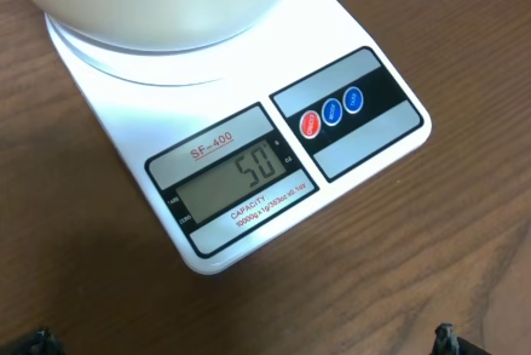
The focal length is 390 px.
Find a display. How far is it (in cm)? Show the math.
Position in the image: (253, 167)
Edges: (186, 206), (275, 155)
Apparent size = √((275 − 186)² + (206 − 155)²) = 103 px
True size ≈ 5.0 cm
Distance from the camera = focal length × true size ÷ apparent size = 390 × 5.0 ÷ 103 = 18.9 cm
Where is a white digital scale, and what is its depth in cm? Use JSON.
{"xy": [255, 121], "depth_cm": 19.7}
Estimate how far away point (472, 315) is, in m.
0.19
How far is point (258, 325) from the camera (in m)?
0.18
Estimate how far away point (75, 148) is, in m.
0.21
